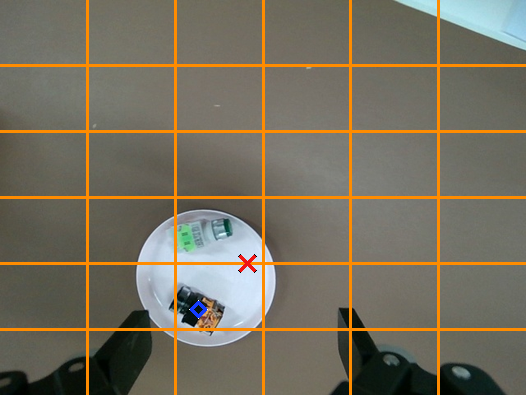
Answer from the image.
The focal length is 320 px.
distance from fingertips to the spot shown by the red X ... 26.7 centimetres
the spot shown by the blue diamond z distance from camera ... 40.9 centimetres
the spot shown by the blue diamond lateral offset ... Left: 7.3 centimetres
